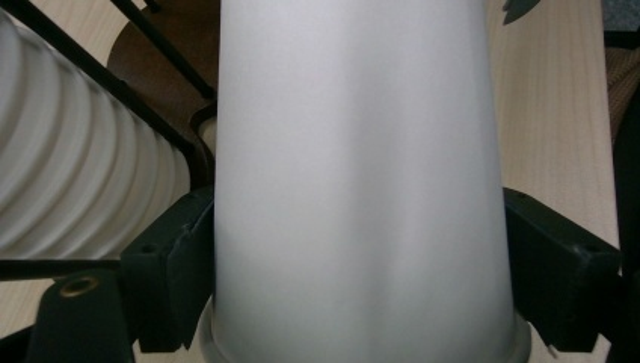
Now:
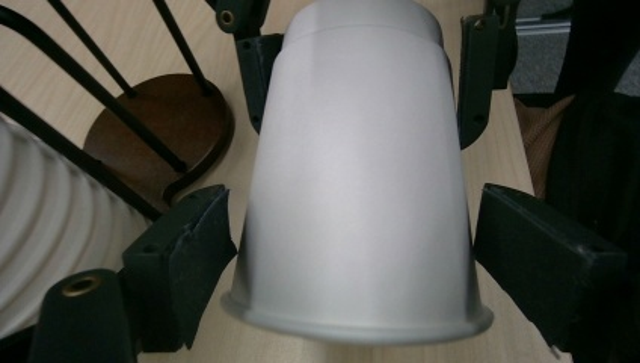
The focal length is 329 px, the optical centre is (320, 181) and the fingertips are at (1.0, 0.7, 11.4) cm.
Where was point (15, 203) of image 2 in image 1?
[31, 118]
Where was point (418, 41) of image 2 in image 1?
out of view
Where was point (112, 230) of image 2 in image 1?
[137, 156]
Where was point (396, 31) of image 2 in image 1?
out of view
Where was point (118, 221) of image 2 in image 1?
[143, 147]
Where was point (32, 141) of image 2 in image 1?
[45, 49]
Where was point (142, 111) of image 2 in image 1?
[168, 27]
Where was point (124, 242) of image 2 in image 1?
[149, 172]
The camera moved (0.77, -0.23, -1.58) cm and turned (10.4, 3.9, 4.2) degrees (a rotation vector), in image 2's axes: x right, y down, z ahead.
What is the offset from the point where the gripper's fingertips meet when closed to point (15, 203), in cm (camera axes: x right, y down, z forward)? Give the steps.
Match in image 1: (31, 118)
Lens distortion: small
With the camera's turn undone = (31, 118) rotated by (-10.4, -3.9, -4.2) degrees = (-9, 199)
Shift in x = -9 - 15 = -24 px
Pixels from centre = -9 - 320 = -329 px
Depth = (focal length · move right - pixels from centre · move ahead) / shift = (329 · 0.77 - (-329) · (-1.58)) / (-24) = (253.33 - 519.82) / (-24) = -266.49 / (-24) = 11.1 cm
Right of the camera = (x - centre x) · depth / focal length = (15 - 320) · 11.1 / 329 = -10.3 cm
Down from the camera = (y - centre y) · depth / focal length = (203 - 181) · 11.1 / 329 = 0.7 cm
Offset = (right, down, depth) - fingertips = (-10.3, 0.7, 11.1) - (1.0, 0.7, 11.4) = (-11.3, 0.0, -0.3) cm
Between the fingers? no
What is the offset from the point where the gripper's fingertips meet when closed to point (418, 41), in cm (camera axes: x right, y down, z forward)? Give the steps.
Match in image 1: out of view, so can't triangulate
Depth ≈ 9.5 cm
Right of the camera = (x - centre x) · depth / focal length = (418 - 320) · 9.5 / 329 = 2.8 cm
Down from the camera = (y - centre y) · depth / focal length = (41 - 181) · 9.5 / 329 = -4.0 cm
Offset = (right, down, depth) - fingertips = (2.8, -4.0, 9.5) - (1.0, 0.7, 11.4) = (1.8, -4.7, -1.9) cm
Between the fingers? no
